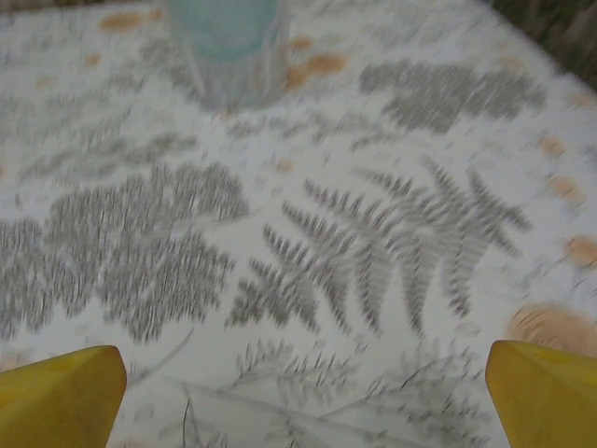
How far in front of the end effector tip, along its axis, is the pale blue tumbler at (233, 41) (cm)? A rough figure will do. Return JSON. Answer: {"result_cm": 16}
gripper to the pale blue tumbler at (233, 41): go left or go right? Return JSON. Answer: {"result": "left"}
